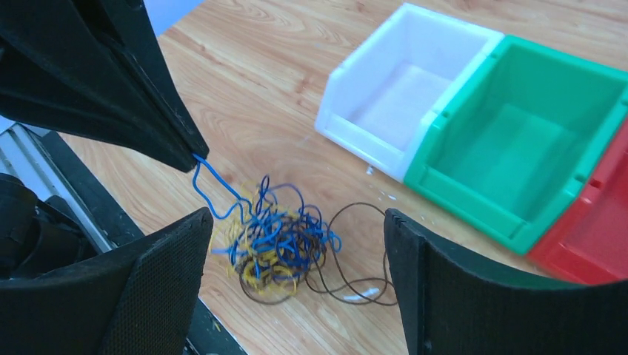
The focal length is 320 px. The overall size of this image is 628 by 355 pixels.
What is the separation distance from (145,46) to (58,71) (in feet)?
0.105

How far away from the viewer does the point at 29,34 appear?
7.8 cm

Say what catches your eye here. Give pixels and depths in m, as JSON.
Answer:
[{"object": "green bin", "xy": [474, 200], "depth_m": 0.283}, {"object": "red bin", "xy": [585, 259], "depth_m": 0.242}, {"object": "white bin", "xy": [349, 137], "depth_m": 0.348}]

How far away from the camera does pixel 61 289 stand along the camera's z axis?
5.9cm

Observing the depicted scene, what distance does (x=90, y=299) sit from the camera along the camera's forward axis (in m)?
0.066

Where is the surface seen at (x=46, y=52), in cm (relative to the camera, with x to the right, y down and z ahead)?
(-7.0, -3.3, 8.3)

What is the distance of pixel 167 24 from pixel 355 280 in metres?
0.587

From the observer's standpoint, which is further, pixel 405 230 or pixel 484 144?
pixel 484 144

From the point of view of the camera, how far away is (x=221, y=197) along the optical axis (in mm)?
386

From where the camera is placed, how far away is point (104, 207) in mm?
421

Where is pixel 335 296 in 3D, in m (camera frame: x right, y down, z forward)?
(0.024, 0.117, 0.307)

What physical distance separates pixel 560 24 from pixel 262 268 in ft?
1.609

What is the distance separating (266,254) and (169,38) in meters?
0.487

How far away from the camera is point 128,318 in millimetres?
80

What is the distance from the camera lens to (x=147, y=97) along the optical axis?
122 mm

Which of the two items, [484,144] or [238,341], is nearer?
[238,341]

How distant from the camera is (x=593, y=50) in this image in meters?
0.389

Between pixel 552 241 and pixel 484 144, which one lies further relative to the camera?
pixel 484 144
